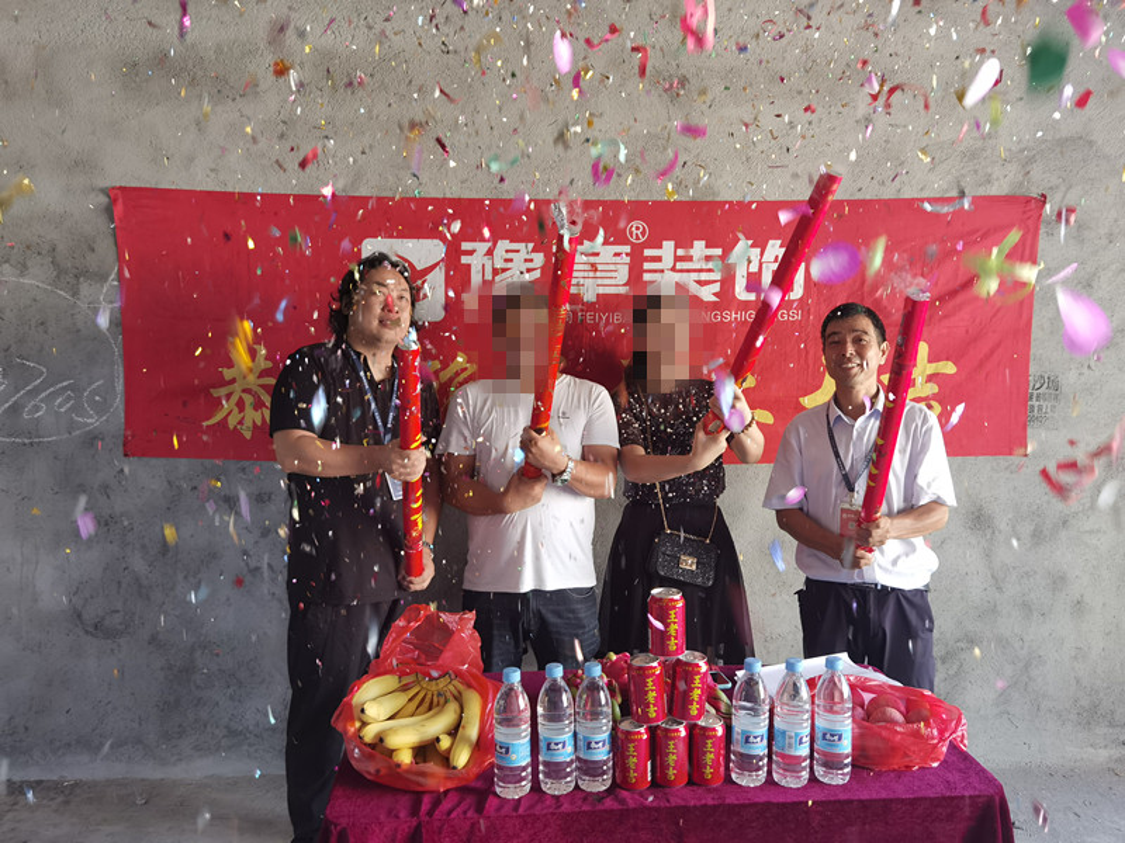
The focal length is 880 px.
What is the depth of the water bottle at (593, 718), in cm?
156.4
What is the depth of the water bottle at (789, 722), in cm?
164.5
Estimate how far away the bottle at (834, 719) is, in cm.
159.1
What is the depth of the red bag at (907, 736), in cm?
173.5
